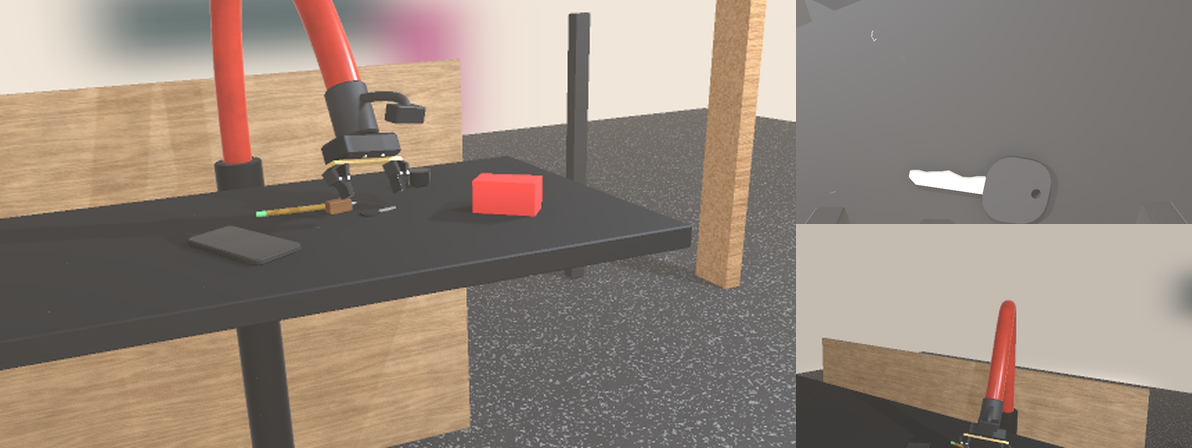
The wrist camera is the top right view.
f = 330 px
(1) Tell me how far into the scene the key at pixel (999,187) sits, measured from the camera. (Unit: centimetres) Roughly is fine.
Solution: 13
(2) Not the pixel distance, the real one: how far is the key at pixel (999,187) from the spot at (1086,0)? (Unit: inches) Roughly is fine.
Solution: 3
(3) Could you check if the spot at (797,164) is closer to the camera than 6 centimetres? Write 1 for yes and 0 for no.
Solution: 0
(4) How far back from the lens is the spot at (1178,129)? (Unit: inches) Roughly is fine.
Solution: 6
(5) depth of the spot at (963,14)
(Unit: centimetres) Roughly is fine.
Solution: 12
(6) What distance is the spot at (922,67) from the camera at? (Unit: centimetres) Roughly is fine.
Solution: 12
